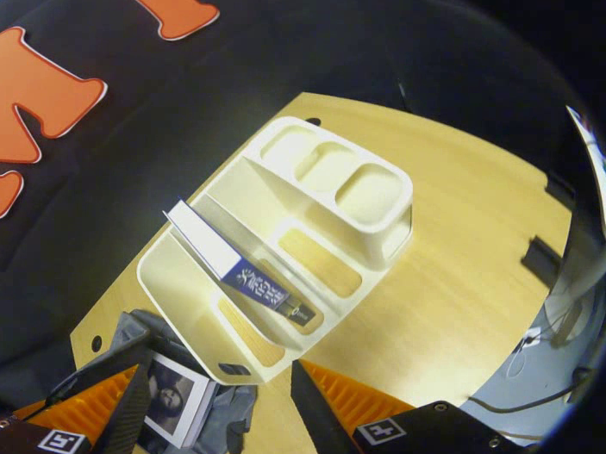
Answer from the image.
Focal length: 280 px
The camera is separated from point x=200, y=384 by 35 cm.
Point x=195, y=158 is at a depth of 66 cm.
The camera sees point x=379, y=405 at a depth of 9 cm.
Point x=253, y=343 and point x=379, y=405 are 39 cm apart.
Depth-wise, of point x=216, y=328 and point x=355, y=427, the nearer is point x=355, y=427.
